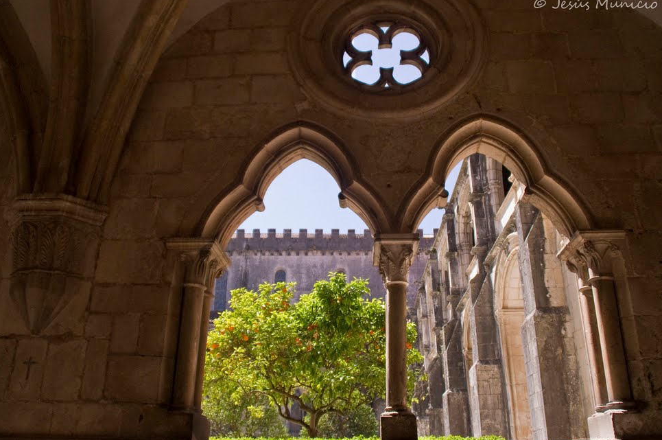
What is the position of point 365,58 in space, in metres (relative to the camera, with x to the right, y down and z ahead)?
(0.33, -1.54, 5.80)

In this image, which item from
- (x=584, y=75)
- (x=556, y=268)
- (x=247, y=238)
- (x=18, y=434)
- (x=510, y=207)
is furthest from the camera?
(x=247, y=238)

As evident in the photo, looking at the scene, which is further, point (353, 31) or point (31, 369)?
point (353, 31)

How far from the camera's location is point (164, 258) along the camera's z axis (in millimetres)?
5003

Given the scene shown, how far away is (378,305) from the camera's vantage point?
11.3 m

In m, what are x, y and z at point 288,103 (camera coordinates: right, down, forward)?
(-0.38, -1.05, 5.51)

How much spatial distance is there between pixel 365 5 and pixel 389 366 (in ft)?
11.0

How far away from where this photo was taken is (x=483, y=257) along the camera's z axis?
14478 millimetres

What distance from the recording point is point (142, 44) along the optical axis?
17.1 feet

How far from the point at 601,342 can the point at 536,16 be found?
305 centimetres

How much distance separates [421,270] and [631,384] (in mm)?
35692

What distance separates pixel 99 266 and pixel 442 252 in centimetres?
1793

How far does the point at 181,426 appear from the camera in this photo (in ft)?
14.6

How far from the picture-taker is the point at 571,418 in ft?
26.9

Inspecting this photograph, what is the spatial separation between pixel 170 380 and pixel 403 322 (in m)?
1.85

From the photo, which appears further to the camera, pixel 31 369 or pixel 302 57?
pixel 302 57

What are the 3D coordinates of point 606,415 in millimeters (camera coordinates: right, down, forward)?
(1961, 1394, 4339)

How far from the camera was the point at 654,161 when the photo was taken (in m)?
5.06

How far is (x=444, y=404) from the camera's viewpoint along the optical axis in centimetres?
1745

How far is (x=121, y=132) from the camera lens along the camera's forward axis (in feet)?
17.4

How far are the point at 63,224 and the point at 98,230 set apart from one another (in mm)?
328

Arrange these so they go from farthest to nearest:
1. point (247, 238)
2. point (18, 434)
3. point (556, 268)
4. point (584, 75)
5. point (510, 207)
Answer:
point (247, 238)
point (510, 207)
point (556, 268)
point (584, 75)
point (18, 434)

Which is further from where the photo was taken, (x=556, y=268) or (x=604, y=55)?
(x=556, y=268)
